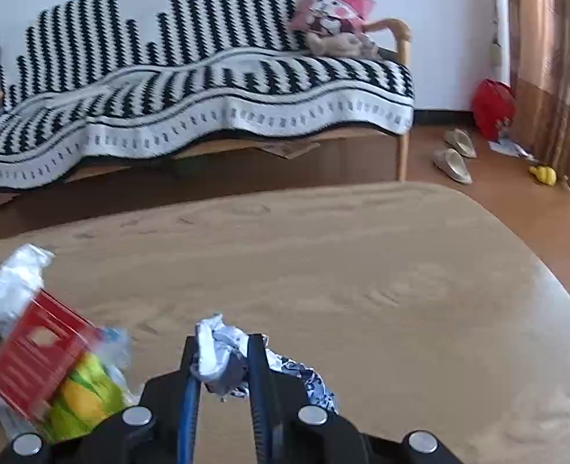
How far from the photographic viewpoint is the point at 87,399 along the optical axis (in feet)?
0.598

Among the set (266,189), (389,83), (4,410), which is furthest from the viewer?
(266,189)

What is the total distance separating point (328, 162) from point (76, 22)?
131.1cm

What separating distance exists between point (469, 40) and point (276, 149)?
4.704ft

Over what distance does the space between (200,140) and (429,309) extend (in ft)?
2.879

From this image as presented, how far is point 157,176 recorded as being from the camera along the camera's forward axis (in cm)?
156.2

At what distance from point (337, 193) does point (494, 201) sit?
46.05 inches

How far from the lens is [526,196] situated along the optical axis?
1364 millimetres

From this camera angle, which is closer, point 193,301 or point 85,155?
point 193,301

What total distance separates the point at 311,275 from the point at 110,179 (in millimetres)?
1526

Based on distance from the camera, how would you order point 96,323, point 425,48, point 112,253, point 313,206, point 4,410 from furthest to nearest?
point 425,48, point 313,206, point 112,253, point 96,323, point 4,410

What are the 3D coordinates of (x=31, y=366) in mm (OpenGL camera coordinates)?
(-167, -89, -181)

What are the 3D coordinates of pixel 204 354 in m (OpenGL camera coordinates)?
(-0.023, -0.035, -0.097)

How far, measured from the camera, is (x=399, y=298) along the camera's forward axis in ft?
1.064

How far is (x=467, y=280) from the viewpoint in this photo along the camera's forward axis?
34.1 cm

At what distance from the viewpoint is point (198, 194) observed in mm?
1386

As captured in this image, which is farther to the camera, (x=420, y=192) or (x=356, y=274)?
(x=420, y=192)

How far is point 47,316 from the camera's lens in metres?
0.203

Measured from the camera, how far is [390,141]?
1798 millimetres

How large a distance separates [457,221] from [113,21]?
4.989 feet

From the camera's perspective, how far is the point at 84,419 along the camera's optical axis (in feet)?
0.563

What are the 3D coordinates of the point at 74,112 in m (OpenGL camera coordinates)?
(-0.640, 0.395, -0.939)

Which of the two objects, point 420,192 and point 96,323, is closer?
point 96,323
